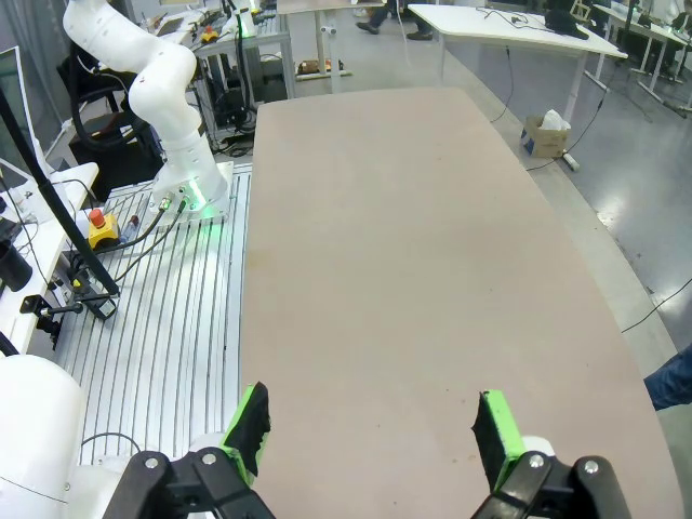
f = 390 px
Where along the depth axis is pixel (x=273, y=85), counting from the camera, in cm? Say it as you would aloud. Two hundred seventy-three centimetres.
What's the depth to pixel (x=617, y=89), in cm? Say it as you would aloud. Three hundred twenty-two centimetres.
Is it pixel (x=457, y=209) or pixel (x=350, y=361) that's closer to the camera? Pixel (x=350, y=361).
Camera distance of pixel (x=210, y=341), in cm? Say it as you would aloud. Seventy-two centimetres.
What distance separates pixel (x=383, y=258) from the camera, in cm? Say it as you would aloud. Sixty-four centimetres.
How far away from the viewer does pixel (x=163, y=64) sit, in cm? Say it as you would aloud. Sixty-eight centimetres.
